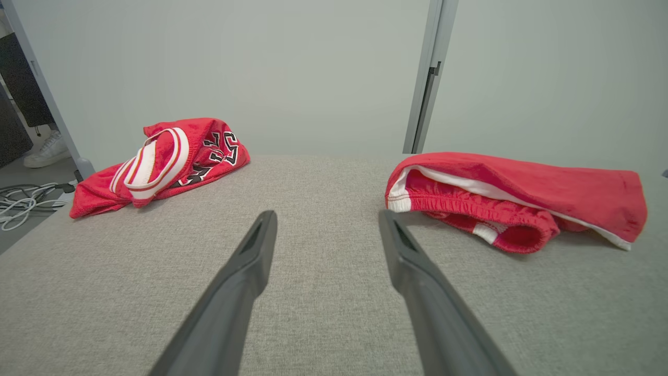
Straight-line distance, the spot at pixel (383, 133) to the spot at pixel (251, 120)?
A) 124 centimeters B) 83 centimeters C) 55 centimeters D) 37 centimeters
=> D
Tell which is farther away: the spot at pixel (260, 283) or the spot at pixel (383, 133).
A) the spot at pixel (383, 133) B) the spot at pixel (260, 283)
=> A
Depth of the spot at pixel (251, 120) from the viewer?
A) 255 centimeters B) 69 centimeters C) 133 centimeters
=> B
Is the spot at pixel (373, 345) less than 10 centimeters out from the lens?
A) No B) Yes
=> A
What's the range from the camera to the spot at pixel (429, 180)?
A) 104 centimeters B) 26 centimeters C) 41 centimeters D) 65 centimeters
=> B
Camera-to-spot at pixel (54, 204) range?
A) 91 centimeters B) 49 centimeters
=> A
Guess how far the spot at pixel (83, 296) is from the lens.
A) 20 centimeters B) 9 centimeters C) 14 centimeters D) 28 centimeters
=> A
